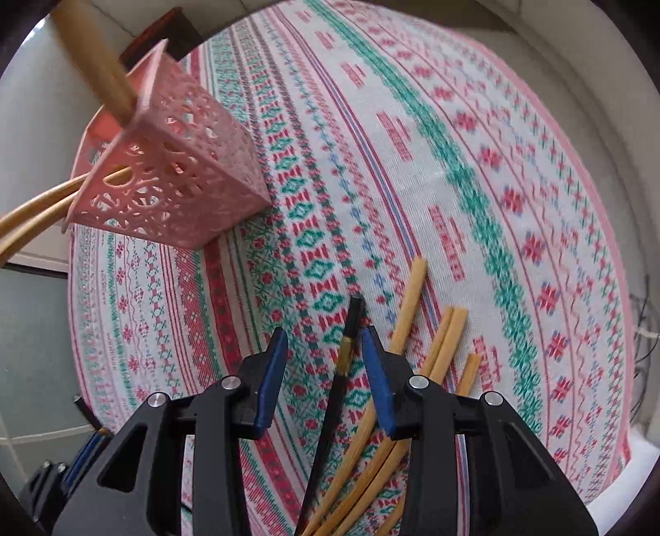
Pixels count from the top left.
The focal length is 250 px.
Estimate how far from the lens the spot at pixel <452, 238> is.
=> The camera is 11.9 centimeters from the spot at pixel <452, 238>.
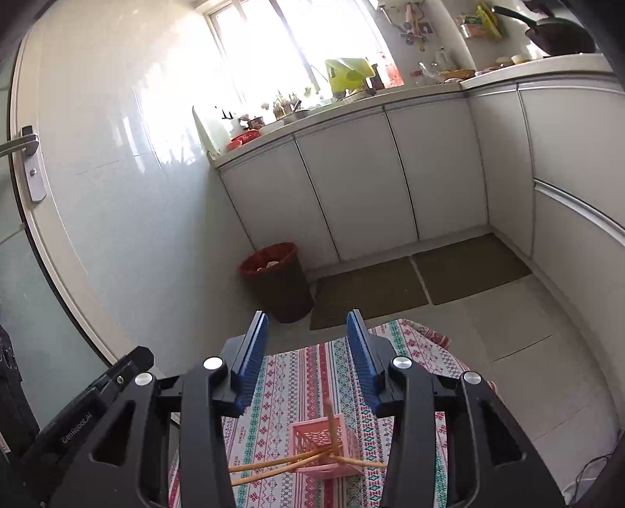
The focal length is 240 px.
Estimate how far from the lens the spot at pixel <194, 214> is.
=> The camera is 84.6 centimeters from the spot at pixel <194, 214>.
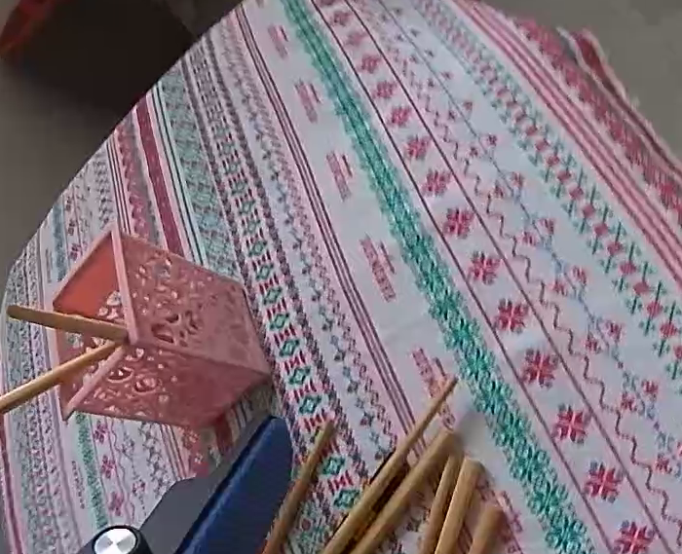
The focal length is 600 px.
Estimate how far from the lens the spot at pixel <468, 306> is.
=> The camera is 28.3 centimeters from the spot at pixel <468, 306>.
